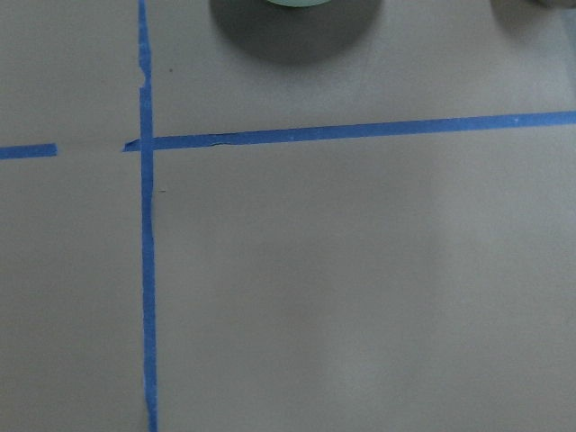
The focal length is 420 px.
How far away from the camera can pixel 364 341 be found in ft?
1.018

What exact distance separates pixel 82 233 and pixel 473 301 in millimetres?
302

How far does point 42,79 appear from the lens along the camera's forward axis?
33.1cm

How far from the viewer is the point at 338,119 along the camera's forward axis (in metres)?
0.319

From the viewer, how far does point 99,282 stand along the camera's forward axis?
321 millimetres

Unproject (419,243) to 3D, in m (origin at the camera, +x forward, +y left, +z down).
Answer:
(0.312, -0.098, 0.022)

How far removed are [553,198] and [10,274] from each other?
0.420 m

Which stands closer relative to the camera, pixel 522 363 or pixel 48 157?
pixel 522 363

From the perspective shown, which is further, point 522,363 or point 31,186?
point 31,186

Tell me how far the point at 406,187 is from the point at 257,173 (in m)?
0.113

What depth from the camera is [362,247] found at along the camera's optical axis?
314 mm

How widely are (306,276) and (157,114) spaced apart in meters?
0.171

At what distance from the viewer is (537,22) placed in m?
0.317

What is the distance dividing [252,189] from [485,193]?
0.576ft

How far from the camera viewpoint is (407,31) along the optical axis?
1.053ft

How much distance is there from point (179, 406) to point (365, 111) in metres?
0.265

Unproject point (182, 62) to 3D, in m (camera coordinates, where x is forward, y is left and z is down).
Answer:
(0.327, 0.084, -0.120)

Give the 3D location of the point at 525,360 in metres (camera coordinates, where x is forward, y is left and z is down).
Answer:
(0.304, -0.173, 0.107)

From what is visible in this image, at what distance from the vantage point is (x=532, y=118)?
313mm

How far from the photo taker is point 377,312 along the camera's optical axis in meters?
0.311

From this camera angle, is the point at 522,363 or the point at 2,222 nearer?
the point at 522,363
